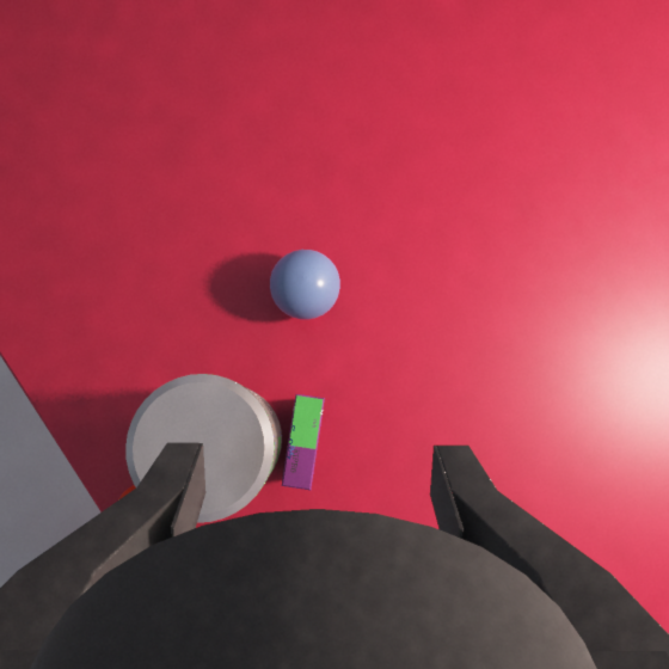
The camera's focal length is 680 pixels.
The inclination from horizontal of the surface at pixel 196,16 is 0 deg.
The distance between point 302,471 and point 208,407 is 2.5 inches.
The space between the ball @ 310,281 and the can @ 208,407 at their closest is 2.0 inches.
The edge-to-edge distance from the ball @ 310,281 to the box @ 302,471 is 1.9 inches.
